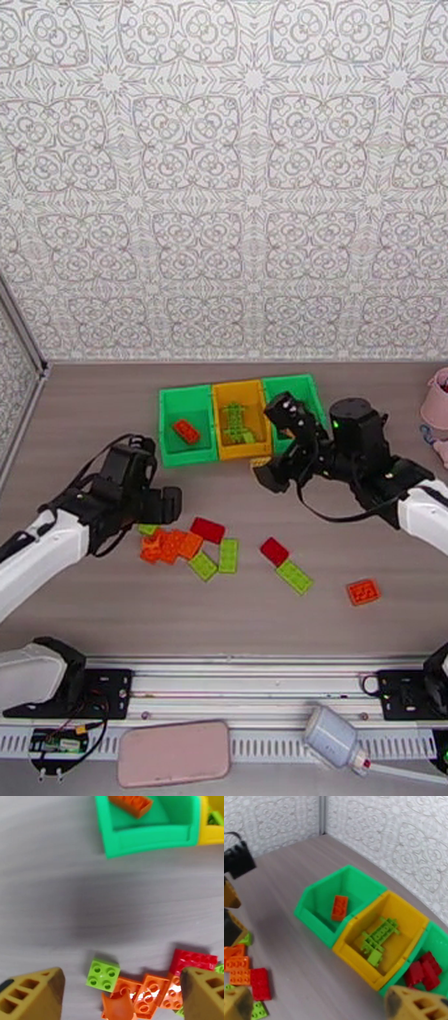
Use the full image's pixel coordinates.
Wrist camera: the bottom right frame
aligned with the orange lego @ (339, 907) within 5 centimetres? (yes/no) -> no
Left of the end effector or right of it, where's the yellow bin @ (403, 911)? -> right
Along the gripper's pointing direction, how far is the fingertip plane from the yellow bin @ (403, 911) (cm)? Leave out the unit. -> 25.1
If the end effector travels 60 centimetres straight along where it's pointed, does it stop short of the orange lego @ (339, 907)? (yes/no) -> no
